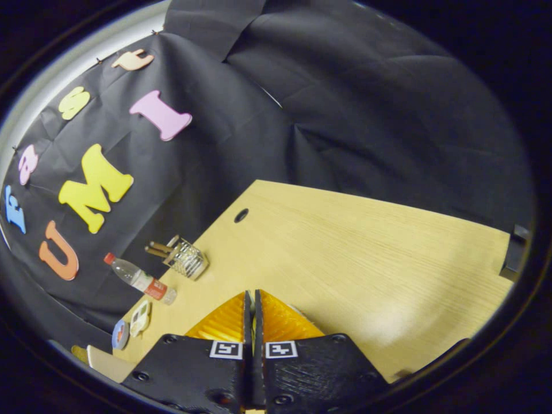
The photo places pixel (160, 329) at a depth of 0.308 m.
From where the picture was taken, pixel (242, 172) is about 0.838 m away.
Pixel (351, 223) sits 0.270 m from the camera.
Pixel (207, 268) has a depth from the camera of 0.433 m.
